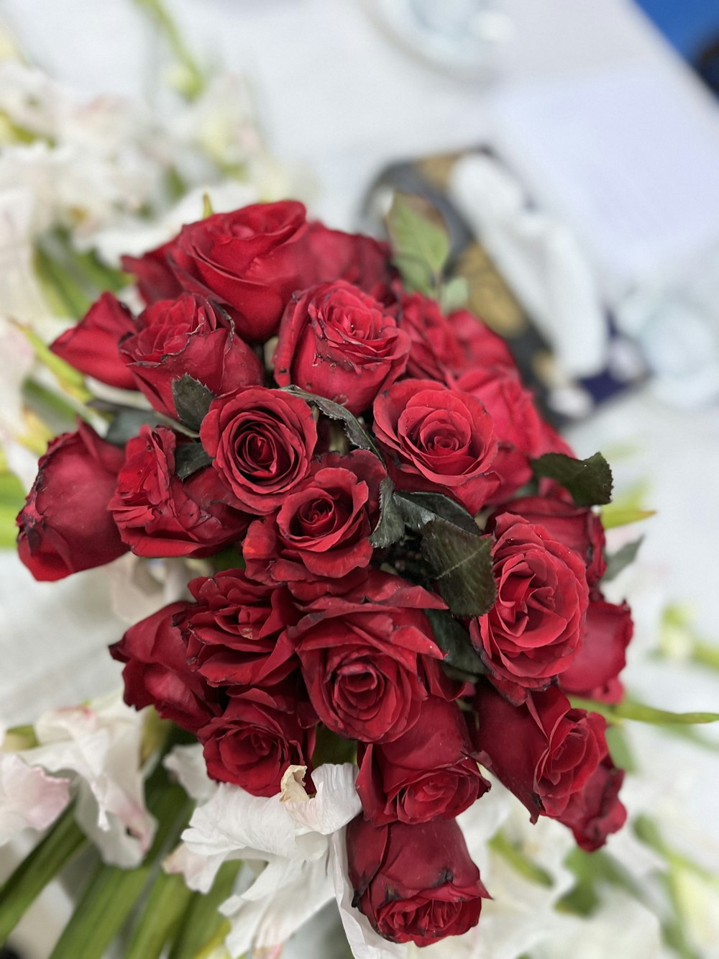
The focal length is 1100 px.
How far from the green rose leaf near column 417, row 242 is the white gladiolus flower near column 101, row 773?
Just about 273mm.
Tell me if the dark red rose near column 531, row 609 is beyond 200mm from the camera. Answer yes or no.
Yes
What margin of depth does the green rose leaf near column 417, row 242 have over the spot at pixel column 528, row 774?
Something like 121mm.
